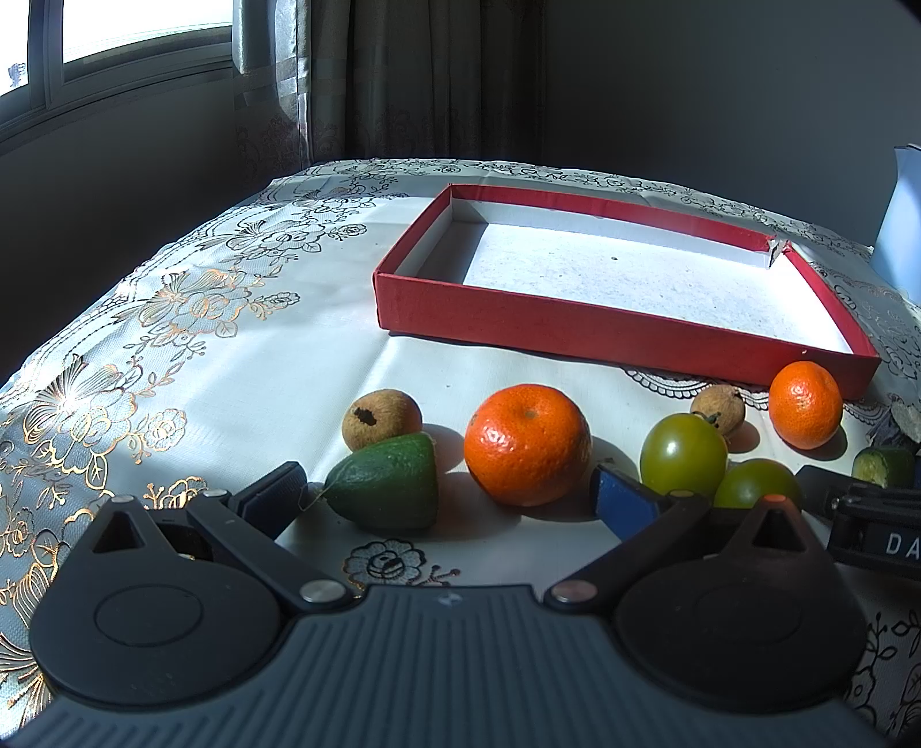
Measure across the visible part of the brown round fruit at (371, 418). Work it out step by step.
Real size ≈ 2.9 cm
Edge pixels: (341, 428), (416, 405)
Apparent size = sqrt((416 - 341)^2 + (428 - 405)^2) = 78 px
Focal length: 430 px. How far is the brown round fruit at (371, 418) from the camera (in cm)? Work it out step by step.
Distance = focal length * real size / apparent size = 430 * 2.9 / 78 = 16.0 cm
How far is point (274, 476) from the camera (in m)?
0.12
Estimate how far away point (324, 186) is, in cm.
47.6
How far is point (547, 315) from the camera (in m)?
0.20
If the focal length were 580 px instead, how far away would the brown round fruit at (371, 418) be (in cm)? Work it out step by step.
Distance = focal length * real size / apparent size = 580 * 2.9 / 78 = 21.6 cm
